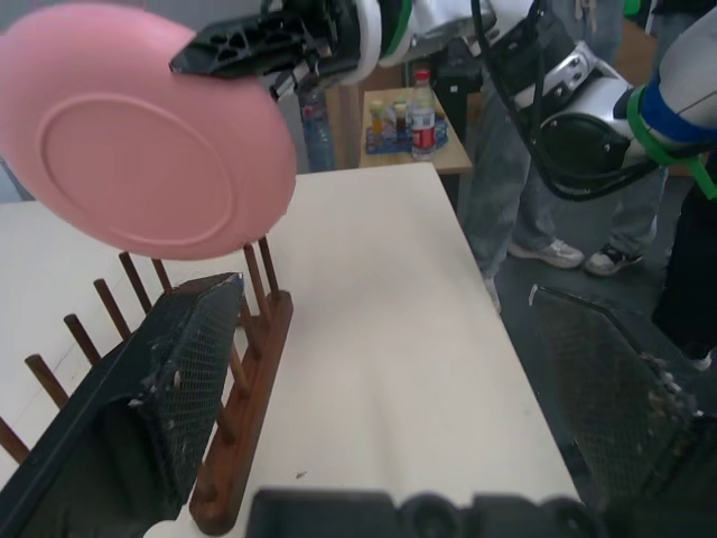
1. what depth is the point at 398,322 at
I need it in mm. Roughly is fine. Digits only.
418
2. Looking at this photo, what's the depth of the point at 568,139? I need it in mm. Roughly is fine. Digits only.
328
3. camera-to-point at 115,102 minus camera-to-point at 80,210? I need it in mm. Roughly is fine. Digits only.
-44
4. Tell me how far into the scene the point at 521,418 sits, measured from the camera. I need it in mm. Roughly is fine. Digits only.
318
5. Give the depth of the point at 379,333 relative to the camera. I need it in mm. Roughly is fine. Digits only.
408
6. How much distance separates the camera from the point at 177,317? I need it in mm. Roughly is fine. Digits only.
73
